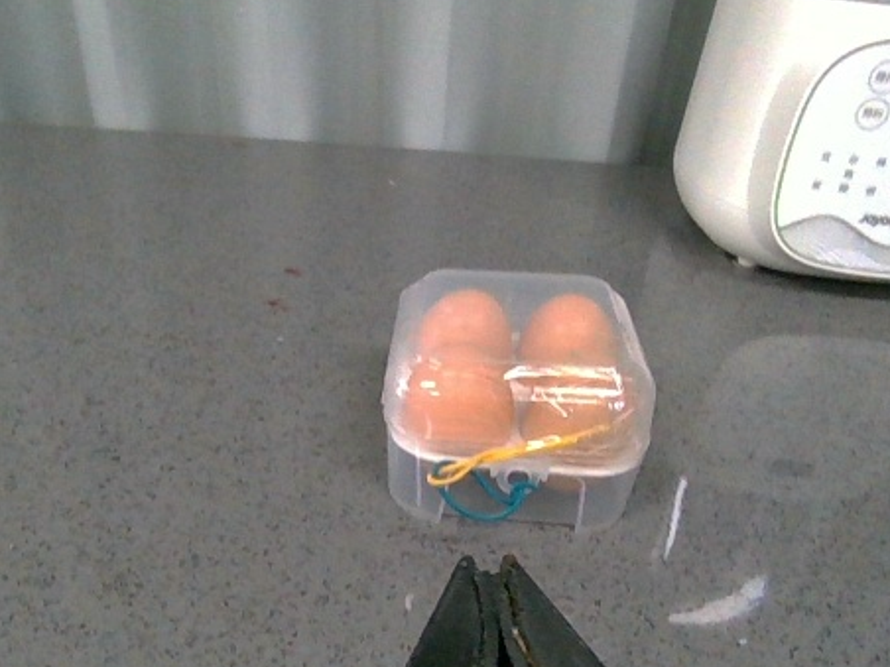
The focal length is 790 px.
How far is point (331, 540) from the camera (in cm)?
29.4
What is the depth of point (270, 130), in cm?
72.7
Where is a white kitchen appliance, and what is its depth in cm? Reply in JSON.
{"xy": [859, 138], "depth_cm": 44.3}
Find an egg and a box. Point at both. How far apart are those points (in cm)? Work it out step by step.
Egg: at (469, 319), depth ≈ 32.5 cm
Box: at (516, 378), depth ≈ 29.3 cm
Difference across the image ≈ 3.0 cm
Depth difference = 32.5 − 29.3 = 3.2 cm
Distance = √(difference across the image² + depth difference²) = √(3.0² + 3.2²) = 4.4 cm
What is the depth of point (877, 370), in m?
0.426
